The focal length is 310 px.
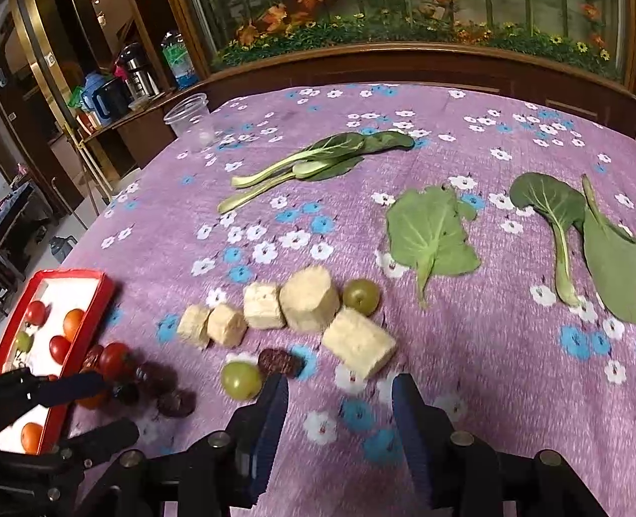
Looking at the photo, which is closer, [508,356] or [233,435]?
[233,435]

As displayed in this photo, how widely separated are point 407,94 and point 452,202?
307mm

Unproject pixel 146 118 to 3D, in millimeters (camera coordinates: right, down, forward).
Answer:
(-853, -726, 1257)

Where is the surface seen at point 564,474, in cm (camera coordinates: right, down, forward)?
(5.9, 4.9, 4.1)

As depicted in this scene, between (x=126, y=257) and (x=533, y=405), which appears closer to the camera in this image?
(x=533, y=405)

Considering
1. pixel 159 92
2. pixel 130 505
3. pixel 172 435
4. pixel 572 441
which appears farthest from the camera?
pixel 159 92

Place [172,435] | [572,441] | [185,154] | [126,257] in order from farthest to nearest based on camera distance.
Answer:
[185,154] → [126,257] → [172,435] → [572,441]

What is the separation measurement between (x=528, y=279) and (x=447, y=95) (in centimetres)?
36.6

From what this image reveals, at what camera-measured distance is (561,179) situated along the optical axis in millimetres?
249

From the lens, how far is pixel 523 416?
0.127m

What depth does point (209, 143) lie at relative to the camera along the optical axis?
0.472 meters

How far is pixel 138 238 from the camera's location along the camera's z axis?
342 millimetres

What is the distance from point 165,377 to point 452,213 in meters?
0.253

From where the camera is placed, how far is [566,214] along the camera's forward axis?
0.674ft

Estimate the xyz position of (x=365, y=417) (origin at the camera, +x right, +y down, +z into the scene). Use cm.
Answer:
(2.6, 8.7, 15.3)

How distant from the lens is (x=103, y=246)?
1.185 feet

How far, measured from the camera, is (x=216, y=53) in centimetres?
117.4

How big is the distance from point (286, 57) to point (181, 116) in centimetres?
86.1

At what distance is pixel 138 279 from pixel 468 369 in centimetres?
30.9

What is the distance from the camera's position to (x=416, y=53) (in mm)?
893

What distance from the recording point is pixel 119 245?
0.347m

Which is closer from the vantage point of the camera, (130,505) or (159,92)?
(130,505)

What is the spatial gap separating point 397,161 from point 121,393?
0.336m
